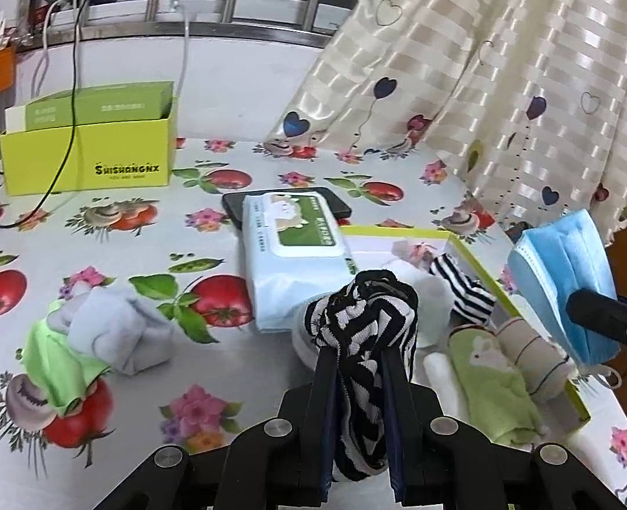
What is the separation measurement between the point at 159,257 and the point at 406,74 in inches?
18.89

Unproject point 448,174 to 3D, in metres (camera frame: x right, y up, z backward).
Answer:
(0.222, 0.136, -0.555)

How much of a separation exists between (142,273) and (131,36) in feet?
1.489

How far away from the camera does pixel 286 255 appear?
28.0cm

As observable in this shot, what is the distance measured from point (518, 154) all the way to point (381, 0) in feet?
1.608

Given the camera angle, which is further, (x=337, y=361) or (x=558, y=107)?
(x=558, y=107)

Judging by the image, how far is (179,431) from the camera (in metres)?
0.206

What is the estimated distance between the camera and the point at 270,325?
26.1 centimetres

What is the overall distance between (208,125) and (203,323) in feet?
1.451

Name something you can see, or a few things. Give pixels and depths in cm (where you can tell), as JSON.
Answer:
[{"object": "heart-print curtain", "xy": [521, 51], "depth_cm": 52.5}, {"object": "blue mask", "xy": [567, 278], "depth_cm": 14.7}, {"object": "shallow yellow-green tray", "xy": [466, 260]}, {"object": "lime box", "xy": [91, 156], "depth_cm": 40.1}, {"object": "green sock", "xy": [486, 377], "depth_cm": 22.0}]

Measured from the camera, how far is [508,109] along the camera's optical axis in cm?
57.9

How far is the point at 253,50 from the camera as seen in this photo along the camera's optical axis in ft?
1.758

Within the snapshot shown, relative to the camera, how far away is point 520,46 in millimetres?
526

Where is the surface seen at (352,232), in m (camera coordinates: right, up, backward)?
(0.042, 0.025, -0.392)

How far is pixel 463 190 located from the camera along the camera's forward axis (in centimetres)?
52.1

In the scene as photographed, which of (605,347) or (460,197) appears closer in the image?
(605,347)

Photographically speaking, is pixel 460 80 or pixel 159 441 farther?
pixel 460 80

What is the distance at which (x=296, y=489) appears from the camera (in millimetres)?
65
